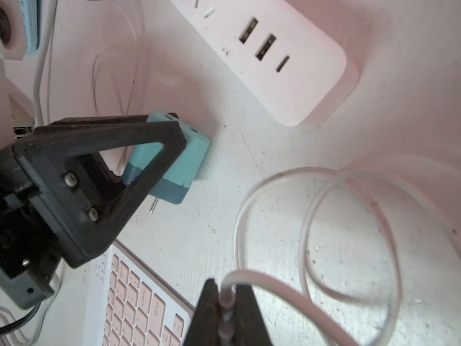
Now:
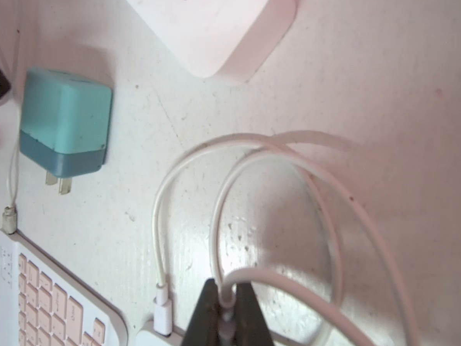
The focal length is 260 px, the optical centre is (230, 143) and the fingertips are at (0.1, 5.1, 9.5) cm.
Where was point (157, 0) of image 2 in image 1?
[255, 71]
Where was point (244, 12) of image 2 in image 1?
[322, 85]
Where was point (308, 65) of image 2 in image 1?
[369, 117]
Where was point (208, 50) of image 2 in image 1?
[294, 108]
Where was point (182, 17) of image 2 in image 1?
[274, 84]
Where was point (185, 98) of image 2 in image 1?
[265, 137]
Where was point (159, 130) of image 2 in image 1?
[241, 160]
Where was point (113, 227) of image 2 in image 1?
[196, 237]
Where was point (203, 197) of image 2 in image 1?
[277, 216]
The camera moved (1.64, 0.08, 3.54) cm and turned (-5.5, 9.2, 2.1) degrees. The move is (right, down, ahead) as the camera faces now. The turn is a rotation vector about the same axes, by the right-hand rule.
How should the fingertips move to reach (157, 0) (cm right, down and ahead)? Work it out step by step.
In image 1: (255, 71)
Lens distortion: small
With the camera's turn undone = (255, 71) rotated by (5.5, -9.2, -2.1) degrees = (210, 43)
Disparity in x = 210 - 157 = 53 px
Pixels from centre = 210 - 230 = -20 px
Depth = (focal length × move right - pixels from centre × move ahead) / disparity = (260 × 1.64 - (-20) × 3.54) / 53 = (426.4 - (-70.8)) / 53 = 497.2 / 53 = 9.4 cm
Right of the camera ≈ -2.6 cm
Down from the camera ≈ -4.8 cm
From the fingertips = (right, down, depth) - fingertips = (-2.6, -4.8, 9.4) - (0.1, 5.1, 9.5) = (-2.7, -9.9, -0.1) cm
Would closing now pinch that exact spot? no
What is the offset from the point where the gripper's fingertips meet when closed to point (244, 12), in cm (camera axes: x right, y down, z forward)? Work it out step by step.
In image 1: (322, 85)
Lens distortion: small, but non-square pixels can throw off triangulation
Depth ≈ 7.7 cm
Right of the camera ≈ 0.4 cm
Down from the camera ≈ -3.6 cm
From the fingertips = (right, down, depth) - fingertips = (0.4, -3.6, 7.7) - (0.1, 5.1, 9.5) = (0.3, -8.7, -1.8) cm
Would closing now pinch that exact spot? no
